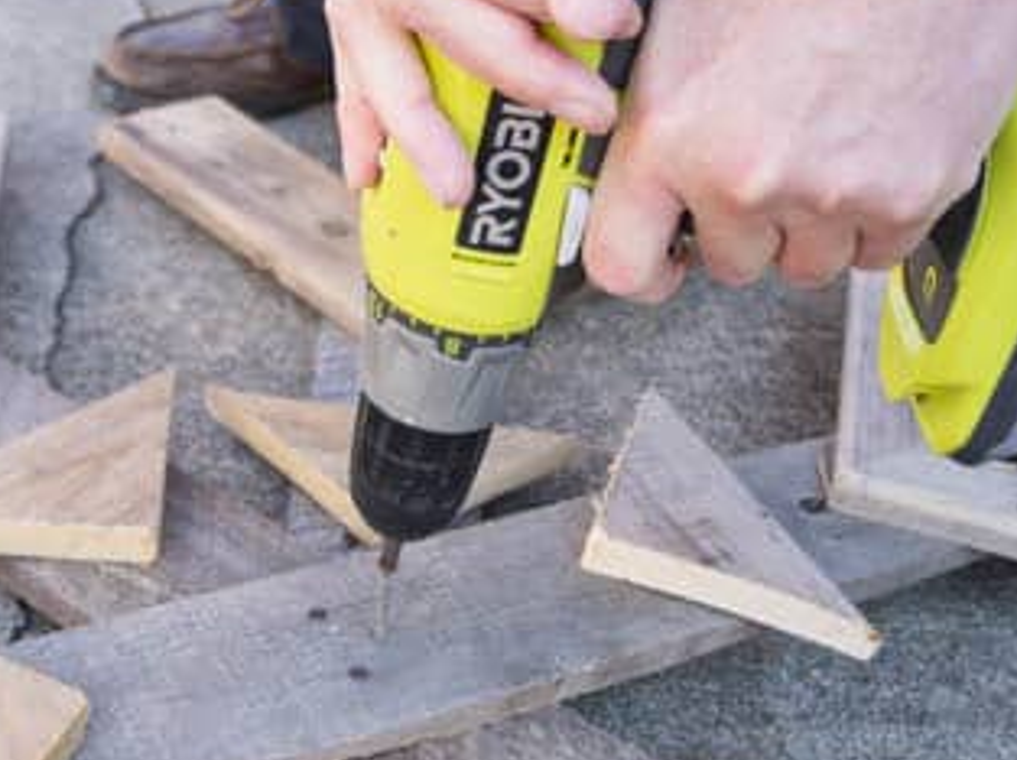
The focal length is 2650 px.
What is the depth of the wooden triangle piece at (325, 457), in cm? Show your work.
Endpoints: (203, 400), (581, 453)
Real span: about 14.3 cm
Span in pixels = sqrt((581 - 203)^2 + (453 - 400)^2) = 382 px
Depth = focal length * real span / span in pixels = 2650 * 14.3 / 382 = 99.2 cm
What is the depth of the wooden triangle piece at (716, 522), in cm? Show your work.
Endpoints: (633, 408), (870, 659)
Real span: about 12.0 cm
Span in pixels = sqrt((870 - 633)^2 + (659 - 408)^2) = 345 px
Depth = focal length * real span / span in pixels = 2650 * 12.0 / 345 = 92.2 cm
